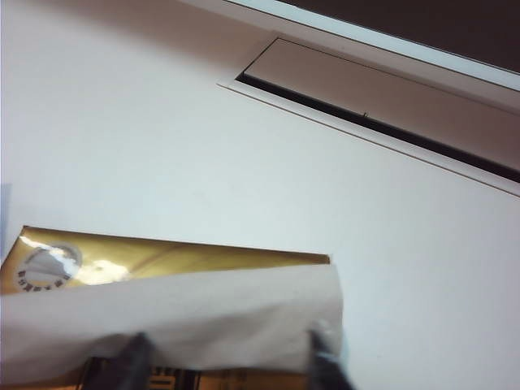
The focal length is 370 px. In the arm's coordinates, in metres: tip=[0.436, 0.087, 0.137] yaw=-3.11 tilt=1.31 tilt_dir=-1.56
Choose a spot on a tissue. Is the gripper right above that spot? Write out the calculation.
Tissue: pixel (175, 312)
Where the gripper would land: (228, 364)
Gap right in the picture ≈ -0.016 m
Gap up in the picture ≈ 0.009 m
Picture right, in the arm's axes = (cos(yaw), sin(yaw)) = (cos(-3.11), sin(-3.11)) = (-1.000, -0.032)
Picture up, in the arm's axes = (-sin(yaw), cos(yaw)) = (0.032, -1.000)
Move = gap right × picture right + gap up × picture up = -0.016 × (-1.000, -0.032) + 0.009 × (0.032, -1.000) = (0.016, -0.008) m
New position = tip + move = (0.436, 0.087) + (0.016, -0.008) = (0.452, 0.079) m
Distance to move = √(0.016² + (-0.008)²) = 0.018 m
Lined up (within 0.02 m)? 0.018 < 0.02, so yes
